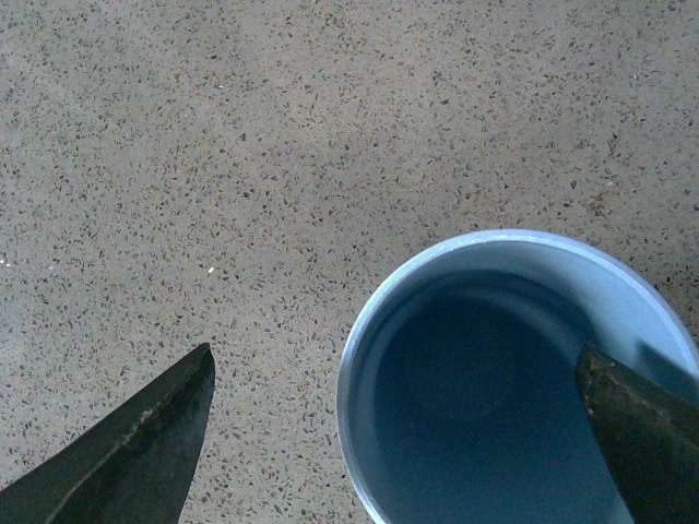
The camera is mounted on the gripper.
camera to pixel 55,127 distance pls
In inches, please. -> 9.6
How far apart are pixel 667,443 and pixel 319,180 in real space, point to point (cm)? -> 17.6
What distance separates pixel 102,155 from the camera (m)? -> 0.236
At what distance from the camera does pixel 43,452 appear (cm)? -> 21.2
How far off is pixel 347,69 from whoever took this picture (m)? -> 0.226
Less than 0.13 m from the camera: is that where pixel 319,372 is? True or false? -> false
